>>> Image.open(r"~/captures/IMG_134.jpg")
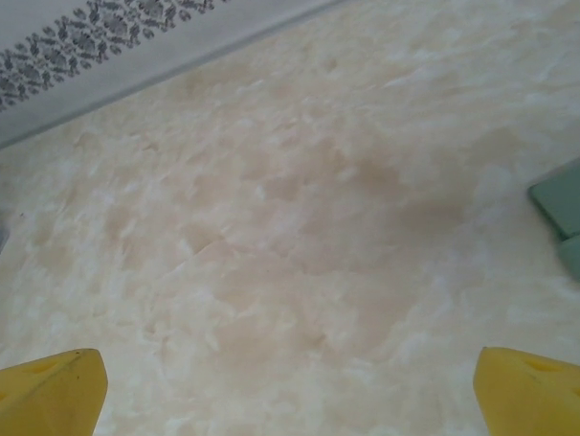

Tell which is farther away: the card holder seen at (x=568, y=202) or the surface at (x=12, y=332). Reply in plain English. Ranking the card holder seen at (x=568, y=202) and the surface at (x=12, y=332) by depth, the farther comes out as the surface at (x=12, y=332).
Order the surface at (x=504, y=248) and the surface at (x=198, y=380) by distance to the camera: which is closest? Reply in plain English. In this photo, of the surface at (x=504, y=248) and the surface at (x=198, y=380), the one closer to the camera is the surface at (x=504, y=248).
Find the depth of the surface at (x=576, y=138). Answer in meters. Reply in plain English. The surface at (x=576, y=138) appears at a camera distance of 0.236 metres.
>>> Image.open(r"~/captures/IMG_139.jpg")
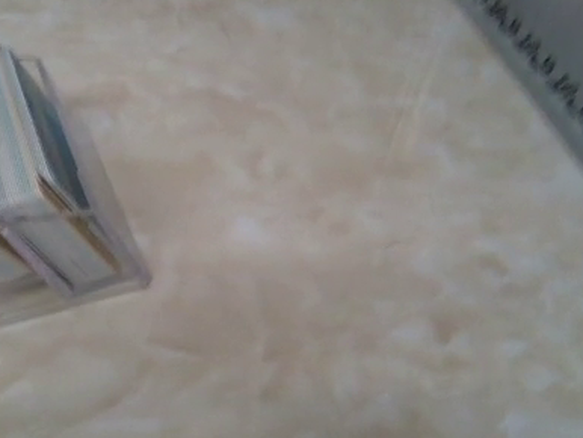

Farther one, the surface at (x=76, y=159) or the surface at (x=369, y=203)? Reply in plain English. Comparing how far the surface at (x=76, y=159) and the surface at (x=369, y=203) are from the camera, the farther is the surface at (x=369, y=203).
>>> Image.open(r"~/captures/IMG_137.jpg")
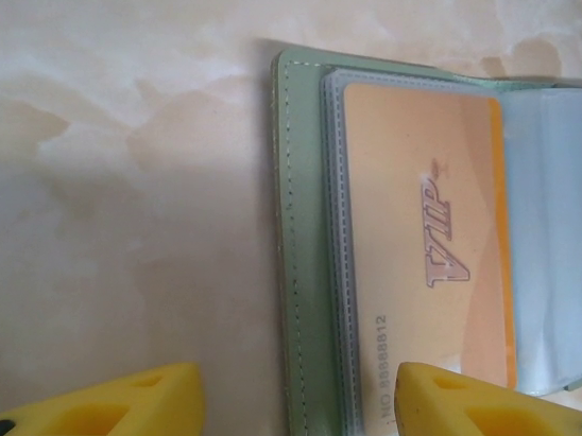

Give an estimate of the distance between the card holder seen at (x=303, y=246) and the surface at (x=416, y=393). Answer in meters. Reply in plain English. The Euclidean distance from the card holder seen at (x=303, y=246) to the surface at (x=416, y=393) measures 0.041 metres.
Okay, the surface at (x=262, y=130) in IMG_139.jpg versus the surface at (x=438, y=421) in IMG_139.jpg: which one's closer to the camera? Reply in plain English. Between the surface at (x=438, y=421) in IMG_139.jpg and the surface at (x=262, y=130) in IMG_139.jpg, the nearer to the camera turns out to be the surface at (x=438, y=421) in IMG_139.jpg.
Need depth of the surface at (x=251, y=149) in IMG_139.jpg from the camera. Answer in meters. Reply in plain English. The range from the camera to the surface at (x=251, y=149) in IMG_139.jpg is 0.306 metres.
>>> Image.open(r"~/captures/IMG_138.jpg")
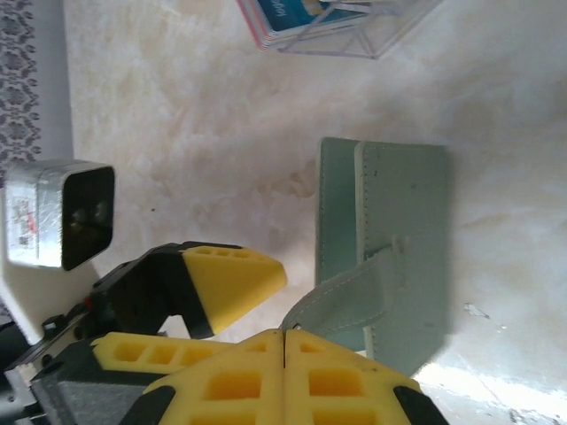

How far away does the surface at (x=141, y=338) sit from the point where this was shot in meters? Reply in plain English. The picture puts the surface at (x=141, y=338) at a depth of 0.125 metres.
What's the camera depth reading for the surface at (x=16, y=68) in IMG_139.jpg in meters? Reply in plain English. Measured from the camera, the surface at (x=16, y=68) in IMG_139.jpg is 0.226 metres away.
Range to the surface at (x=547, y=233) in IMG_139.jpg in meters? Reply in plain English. Looking through the camera, the surface at (x=547, y=233) in IMG_139.jpg is about 0.296 metres away.
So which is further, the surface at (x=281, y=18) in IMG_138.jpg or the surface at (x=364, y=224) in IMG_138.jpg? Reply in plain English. Comparing the surface at (x=364, y=224) in IMG_138.jpg and the surface at (x=281, y=18) in IMG_138.jpg, the more distant object is the surface at (x=281, y=18) in IMG_138.jpg.
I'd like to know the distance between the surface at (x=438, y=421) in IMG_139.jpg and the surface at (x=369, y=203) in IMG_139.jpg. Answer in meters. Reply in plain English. distance from the surface at (x=438, y=421) in IMG_139.jpg to the surface at (x=369, y=203) in IMG_139.jpg is roughly 0.112 metres
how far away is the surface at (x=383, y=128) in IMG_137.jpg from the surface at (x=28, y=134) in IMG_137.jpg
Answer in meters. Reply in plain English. Going straight from the surface at (x=28, y=134) in IMG_137.jpg to the surface at (x=383, y=128) in IMG_137.jpg covers 0.079 metres.
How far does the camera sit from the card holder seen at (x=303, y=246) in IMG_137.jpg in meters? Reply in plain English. Seen from the camera, the card holder seen at (x=303, y=246) in IMG_137.jpg lies at a depth of 0.101 metres.
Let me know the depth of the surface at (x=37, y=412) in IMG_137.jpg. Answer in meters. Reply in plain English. The surface at (x=37, y=412) in IMG_137.jpg appears at a camera distance of 0.066 metres.
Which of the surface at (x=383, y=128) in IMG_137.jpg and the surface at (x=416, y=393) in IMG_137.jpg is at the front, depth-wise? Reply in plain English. Checking the surface at (x=383, y=128) in IMG_137.jpg against the surface at (x=416, y=393) in IMG_137.jpg, the one with less depth is the surface at (x=416, y=393) in IMG_137.jpg.
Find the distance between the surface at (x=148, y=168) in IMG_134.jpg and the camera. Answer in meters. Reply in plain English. The surface at (x=148, y=168) in IMG_134.jpg is at a depth of 0.426 metres.
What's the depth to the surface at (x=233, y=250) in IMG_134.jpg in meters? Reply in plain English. The depth at the surface at (x=233, y=250) in IMG_134.jpg is 0.318 metres.
